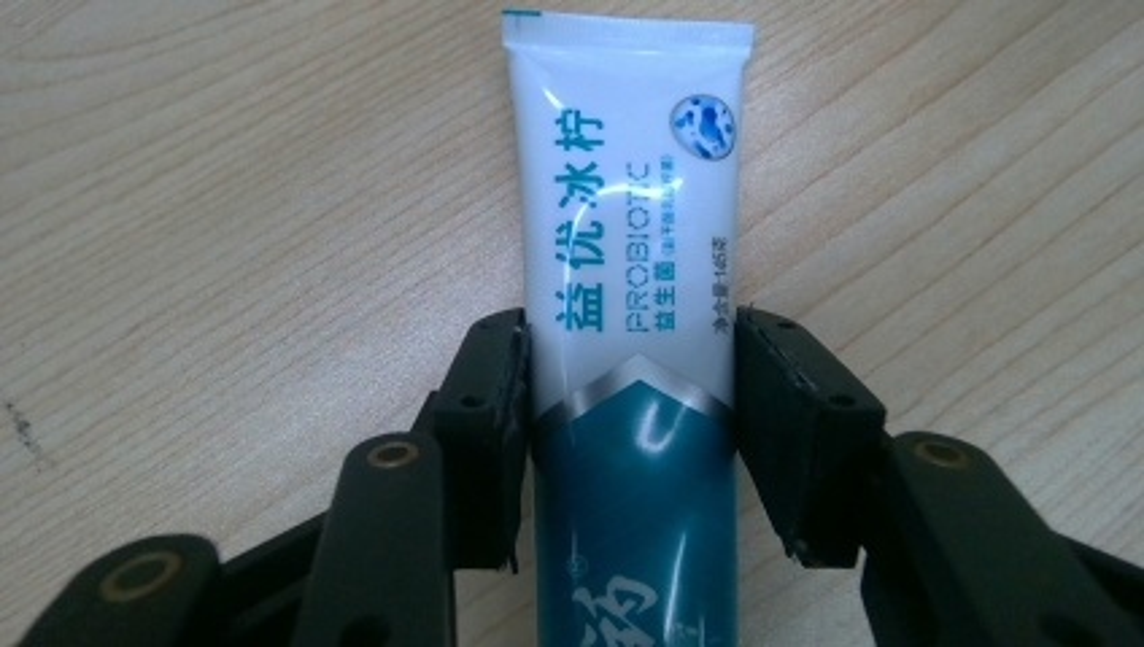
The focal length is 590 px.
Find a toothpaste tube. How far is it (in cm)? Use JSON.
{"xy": [624, 82], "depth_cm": 10.1}
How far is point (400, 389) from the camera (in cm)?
11.4
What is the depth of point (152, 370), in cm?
11.5
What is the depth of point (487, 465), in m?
0.071
